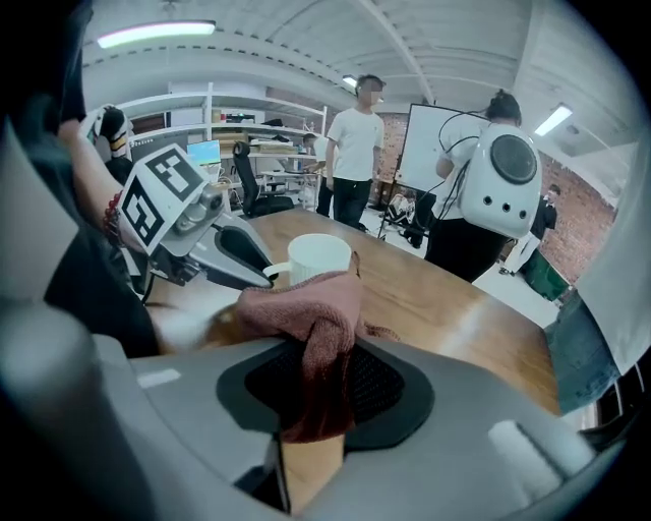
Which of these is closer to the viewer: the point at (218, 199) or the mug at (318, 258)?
The point at (218, 199)

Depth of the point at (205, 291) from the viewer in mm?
240 millimetres

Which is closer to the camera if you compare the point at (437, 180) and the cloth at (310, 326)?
The cloth at (310, 326)

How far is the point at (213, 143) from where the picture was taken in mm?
1057 millimetres

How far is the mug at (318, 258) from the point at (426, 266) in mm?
341 millimetres

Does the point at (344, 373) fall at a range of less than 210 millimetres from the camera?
Yep

